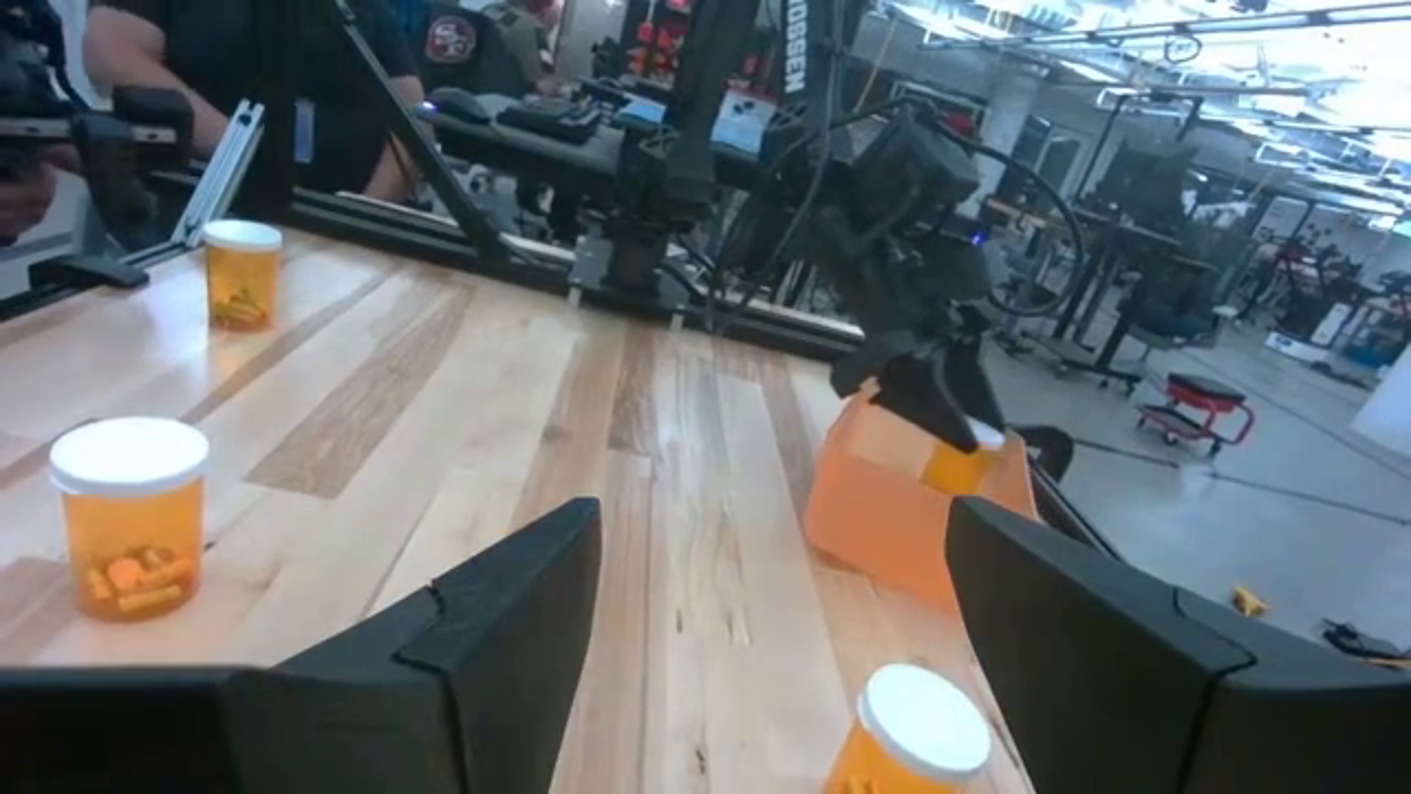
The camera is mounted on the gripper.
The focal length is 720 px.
**Given the pill bottle at pixel (x=124, y=462) and the cap at pixel (x=237, y=234), return the one farther from the camera.**
cap

**How long is the pill bottle at pixel (x=124, y=462) please (meters)?**
0.077

